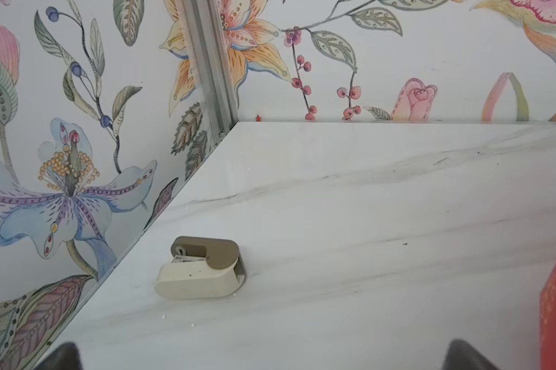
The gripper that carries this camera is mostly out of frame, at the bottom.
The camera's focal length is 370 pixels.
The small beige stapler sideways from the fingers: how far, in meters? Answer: 0.043 m left
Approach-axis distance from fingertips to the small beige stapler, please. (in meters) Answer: 0.145 m
